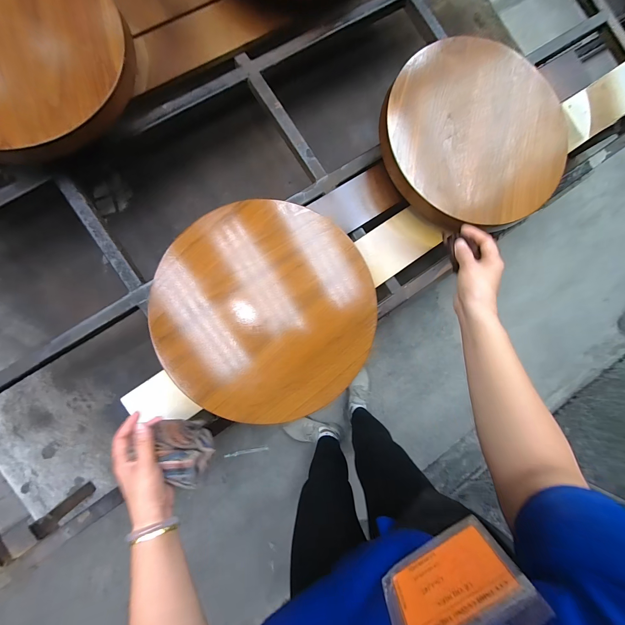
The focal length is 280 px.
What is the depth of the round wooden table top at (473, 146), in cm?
61.2
